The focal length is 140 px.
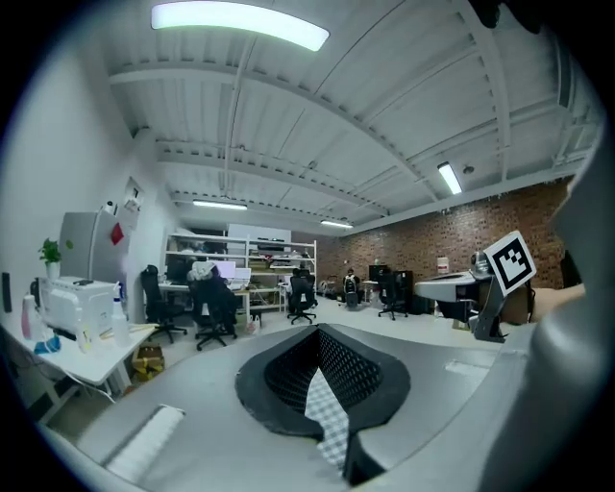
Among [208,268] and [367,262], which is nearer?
[208,268]

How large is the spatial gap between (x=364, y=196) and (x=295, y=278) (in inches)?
97.36

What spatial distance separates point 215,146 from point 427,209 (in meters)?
4.387

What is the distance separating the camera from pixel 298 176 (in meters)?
2.524

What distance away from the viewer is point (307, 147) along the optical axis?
1.824 m

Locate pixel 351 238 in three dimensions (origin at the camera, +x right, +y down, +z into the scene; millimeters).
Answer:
(1519, -347, 5157)

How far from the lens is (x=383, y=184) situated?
2.633 metres

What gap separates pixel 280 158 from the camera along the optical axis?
2024mm

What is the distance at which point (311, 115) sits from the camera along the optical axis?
1.310 metres

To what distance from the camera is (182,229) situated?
2962 millimetres

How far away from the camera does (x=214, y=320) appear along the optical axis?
4.987ft

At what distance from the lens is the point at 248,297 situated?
2.309 meters

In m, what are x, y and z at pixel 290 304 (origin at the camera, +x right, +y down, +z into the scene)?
(-0.413, 1.215, 2.994)

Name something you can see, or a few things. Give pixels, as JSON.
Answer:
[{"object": "checked strip", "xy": [327, 418]}]

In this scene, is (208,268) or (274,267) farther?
(274,267)

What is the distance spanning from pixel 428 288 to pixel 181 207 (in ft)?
15.037

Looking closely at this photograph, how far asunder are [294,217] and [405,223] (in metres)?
3.098

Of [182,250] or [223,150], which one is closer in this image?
[223,150]
